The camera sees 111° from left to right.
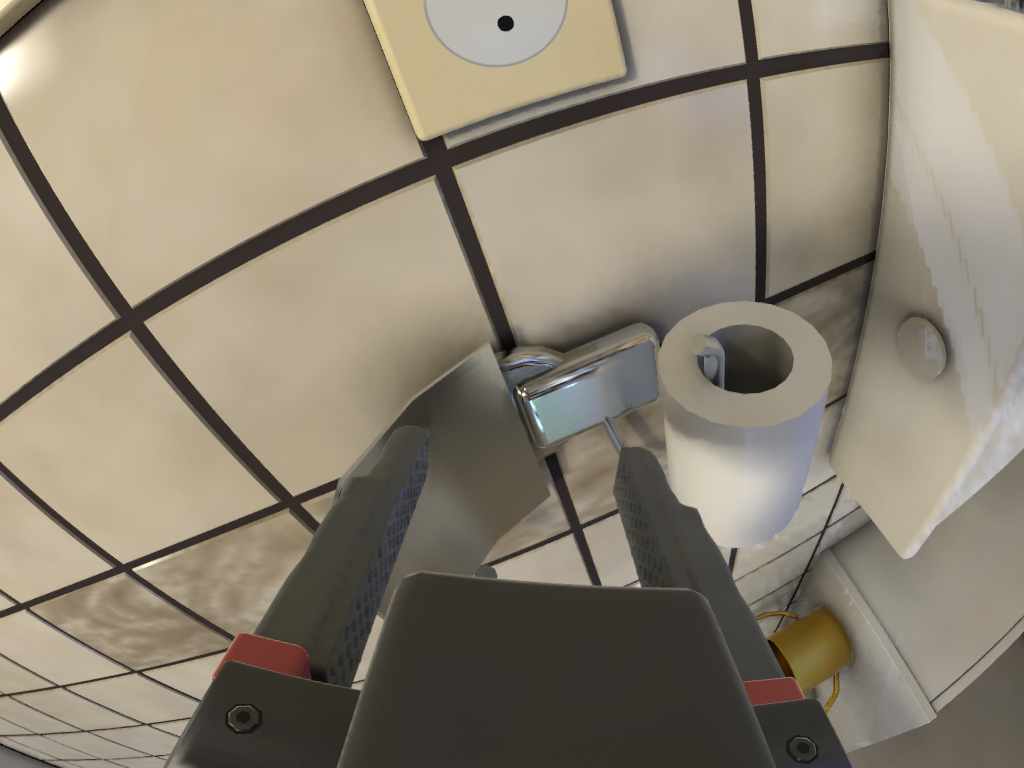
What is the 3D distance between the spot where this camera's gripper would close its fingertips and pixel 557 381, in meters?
0.09

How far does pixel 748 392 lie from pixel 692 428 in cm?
6.3

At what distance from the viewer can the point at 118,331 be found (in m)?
0.19

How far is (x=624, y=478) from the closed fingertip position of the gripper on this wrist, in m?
0.03

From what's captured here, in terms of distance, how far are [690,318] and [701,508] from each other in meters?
0.09

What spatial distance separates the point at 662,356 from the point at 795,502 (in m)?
0.10

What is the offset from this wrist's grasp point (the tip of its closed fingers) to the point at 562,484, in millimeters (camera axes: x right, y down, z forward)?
(29, 41, 173)

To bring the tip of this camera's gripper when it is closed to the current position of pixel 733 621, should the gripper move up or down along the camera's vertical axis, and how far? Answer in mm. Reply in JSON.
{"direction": "down", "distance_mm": 19}

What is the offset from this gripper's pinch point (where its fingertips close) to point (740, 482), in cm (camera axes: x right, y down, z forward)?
(8.8, 1.5, 2.9)

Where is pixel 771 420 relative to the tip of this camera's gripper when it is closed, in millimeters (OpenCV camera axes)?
(88, -12, 4)

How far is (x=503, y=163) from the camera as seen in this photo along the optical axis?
0.20 meters

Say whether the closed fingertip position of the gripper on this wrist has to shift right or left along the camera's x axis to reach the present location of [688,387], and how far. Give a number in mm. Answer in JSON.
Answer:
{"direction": "right", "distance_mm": 64}

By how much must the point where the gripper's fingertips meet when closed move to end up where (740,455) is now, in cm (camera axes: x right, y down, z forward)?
(8.2, 0.2, 1.7)

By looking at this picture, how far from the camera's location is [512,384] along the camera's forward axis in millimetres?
255

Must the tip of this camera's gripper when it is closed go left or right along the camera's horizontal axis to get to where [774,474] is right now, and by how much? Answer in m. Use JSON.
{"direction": "right", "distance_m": 0.102}

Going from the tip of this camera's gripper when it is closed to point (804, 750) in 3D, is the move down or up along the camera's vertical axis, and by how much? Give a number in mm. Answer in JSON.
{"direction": "down", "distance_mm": 20}

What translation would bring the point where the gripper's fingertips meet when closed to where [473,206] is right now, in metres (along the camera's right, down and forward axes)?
(-0.019, -0.097, 0.038)

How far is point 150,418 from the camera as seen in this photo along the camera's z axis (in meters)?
0.22

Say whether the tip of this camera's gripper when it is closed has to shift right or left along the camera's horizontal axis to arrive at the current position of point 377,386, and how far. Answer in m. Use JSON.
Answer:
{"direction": "left", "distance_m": 0.068}

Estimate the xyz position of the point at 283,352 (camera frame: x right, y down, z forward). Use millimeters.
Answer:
(-102, -14, 221)
